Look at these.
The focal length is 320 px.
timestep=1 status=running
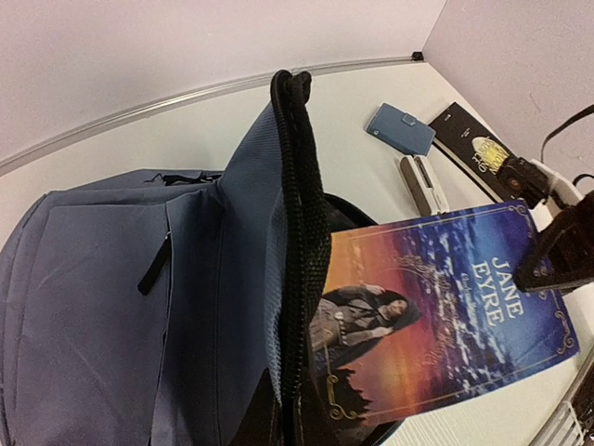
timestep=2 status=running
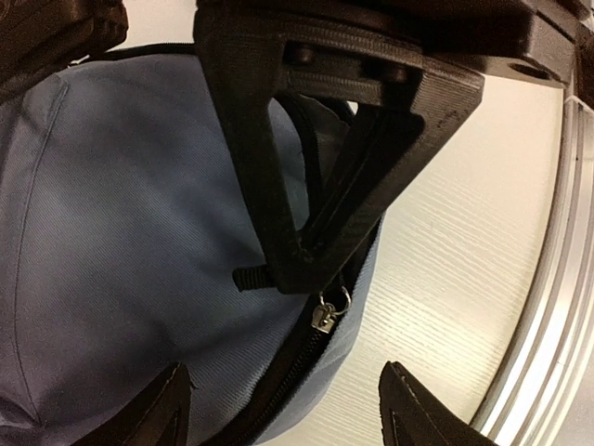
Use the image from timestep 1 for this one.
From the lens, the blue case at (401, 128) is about 0.48 m away.
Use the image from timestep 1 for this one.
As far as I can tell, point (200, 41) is 0.42 m from the camera.
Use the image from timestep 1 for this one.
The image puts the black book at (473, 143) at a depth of 0.50 m.
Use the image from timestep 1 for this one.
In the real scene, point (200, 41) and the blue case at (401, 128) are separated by 0.35 m, point to point.
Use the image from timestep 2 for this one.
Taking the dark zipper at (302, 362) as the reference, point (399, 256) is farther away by 0.11 m.
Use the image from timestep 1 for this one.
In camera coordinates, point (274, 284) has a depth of 0.08 m.
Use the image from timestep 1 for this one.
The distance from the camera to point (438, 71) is 0.66 m.
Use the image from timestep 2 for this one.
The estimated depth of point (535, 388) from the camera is 0.18 m.
